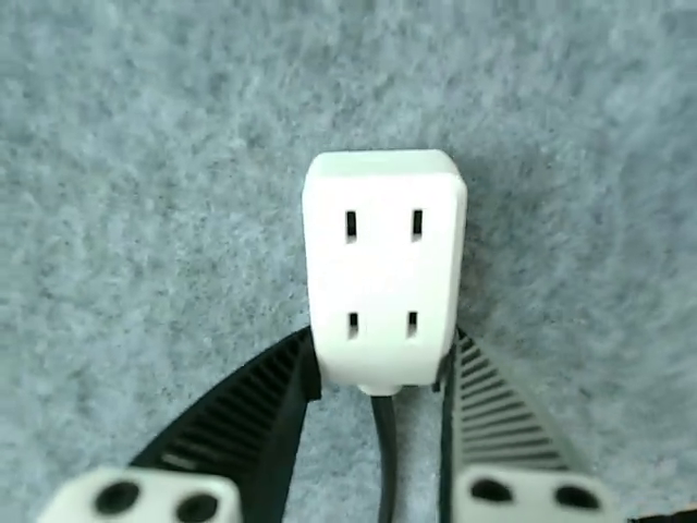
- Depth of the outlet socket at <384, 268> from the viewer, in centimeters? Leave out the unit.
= 10.4
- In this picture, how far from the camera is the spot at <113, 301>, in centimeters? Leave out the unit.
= 13.0
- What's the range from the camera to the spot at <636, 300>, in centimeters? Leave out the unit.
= 12.6
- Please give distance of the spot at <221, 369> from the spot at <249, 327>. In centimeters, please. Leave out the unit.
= 1.7
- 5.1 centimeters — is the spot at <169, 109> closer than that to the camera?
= No
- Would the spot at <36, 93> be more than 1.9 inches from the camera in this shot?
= Yes
